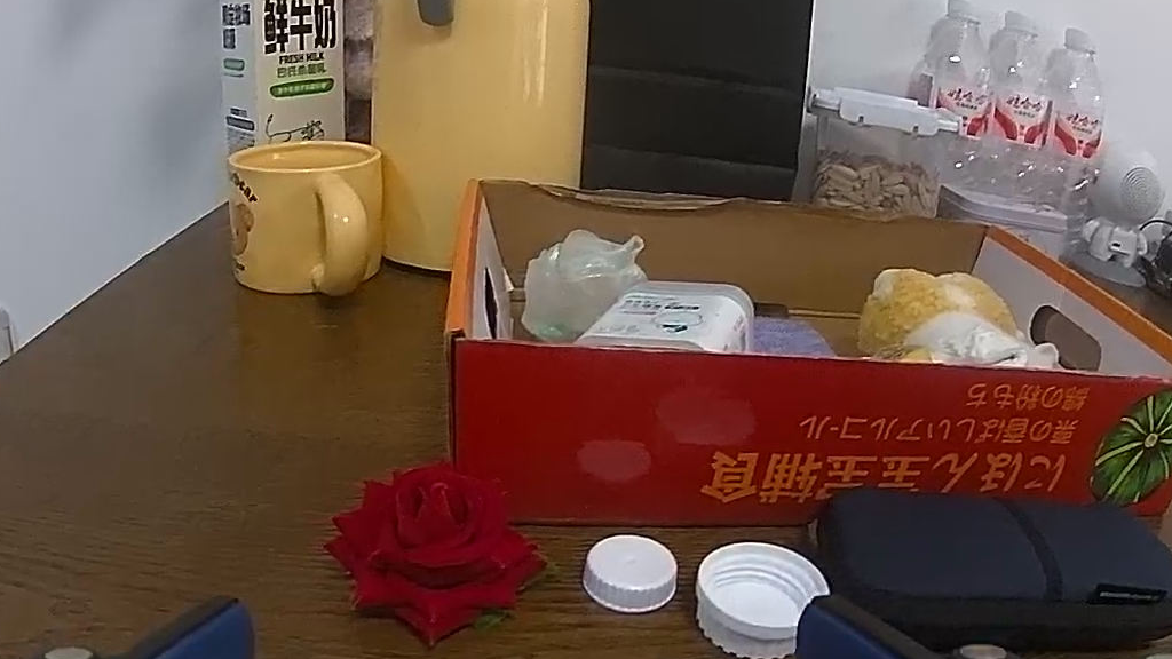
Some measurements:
- farthest of the box at pixel <586, 430> and the mug at pixel <300, 204>: mug
- the mug at pixel <300, 204> distance from the white cap at pixel <631, 576> (m): 0.31
- the white cap at pixel <631, 576> width estimate (m): 0.03
